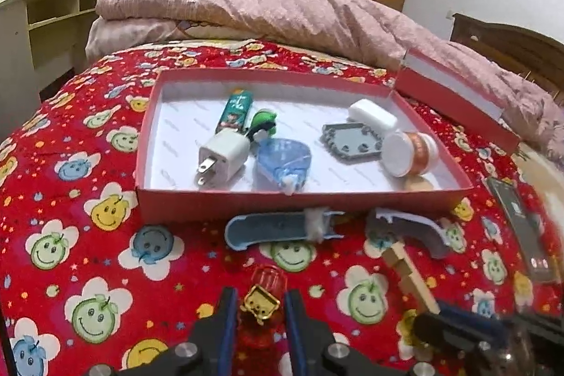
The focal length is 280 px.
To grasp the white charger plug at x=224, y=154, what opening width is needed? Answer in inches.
1.2 in.
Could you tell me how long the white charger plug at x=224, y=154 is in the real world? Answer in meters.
0.047 m.
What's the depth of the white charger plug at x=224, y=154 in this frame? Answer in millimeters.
183 mm.
